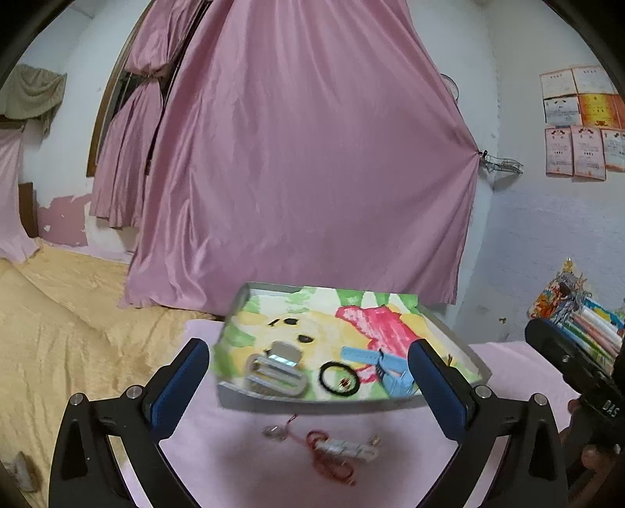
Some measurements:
[INFO] estimated depth of the spot at (x=501, y=307): 1.00 metres.
[INFO] the spot at (x=383, y=243) distance from viewpoint: 1.06 metres.
[INFO] range the spot at (x=139, y=276) to the spot at (x=331, y=424): 0.91 metres.
